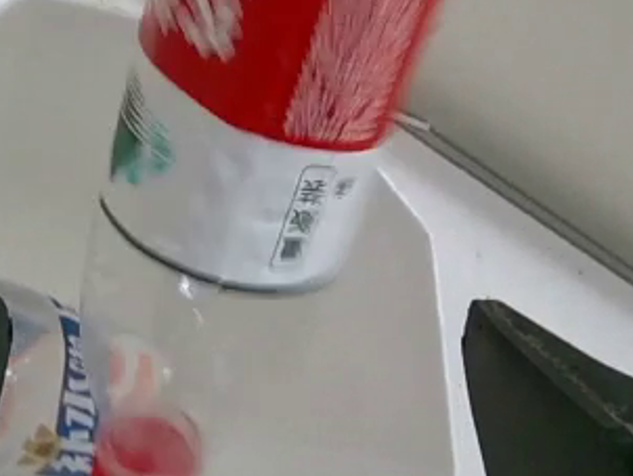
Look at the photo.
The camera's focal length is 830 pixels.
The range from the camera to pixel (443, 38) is sixty-three centimetres.
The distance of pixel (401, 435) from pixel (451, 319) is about forty-one centimetres.
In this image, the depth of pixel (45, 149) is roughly twenty-nine centimetres.
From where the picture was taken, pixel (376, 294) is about thirty-one centimetres away.
